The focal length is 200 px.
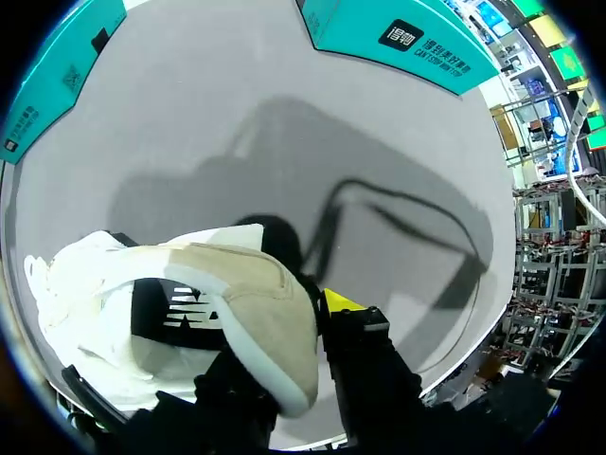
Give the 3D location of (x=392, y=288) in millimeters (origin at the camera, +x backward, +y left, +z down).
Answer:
(-215, -105, 84)

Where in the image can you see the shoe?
(189, 313)

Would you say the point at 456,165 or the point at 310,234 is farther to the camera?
the point at 456,165

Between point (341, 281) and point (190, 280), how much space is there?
0.160 meters

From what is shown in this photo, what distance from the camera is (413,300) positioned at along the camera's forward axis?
22.4 centimetres

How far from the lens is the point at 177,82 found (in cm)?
16.0

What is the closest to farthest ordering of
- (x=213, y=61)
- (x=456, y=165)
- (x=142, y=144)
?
(x=142, y=144) → (x=213, y=61) → (x=456, y=165)

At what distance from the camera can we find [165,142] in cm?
15.8

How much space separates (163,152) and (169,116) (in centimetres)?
4.4

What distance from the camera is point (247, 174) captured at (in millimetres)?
179

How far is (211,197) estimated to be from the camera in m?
0.170

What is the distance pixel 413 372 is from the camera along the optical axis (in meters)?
0.226

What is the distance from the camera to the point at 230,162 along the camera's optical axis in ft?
0.576

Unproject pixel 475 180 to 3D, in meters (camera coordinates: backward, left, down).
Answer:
(-0.283, -0.335, -0.075)

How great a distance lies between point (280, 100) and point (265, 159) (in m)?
0.073

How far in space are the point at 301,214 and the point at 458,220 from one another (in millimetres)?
261

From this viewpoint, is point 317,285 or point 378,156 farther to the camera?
point 378,156

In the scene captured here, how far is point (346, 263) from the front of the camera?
20.0 centimetres
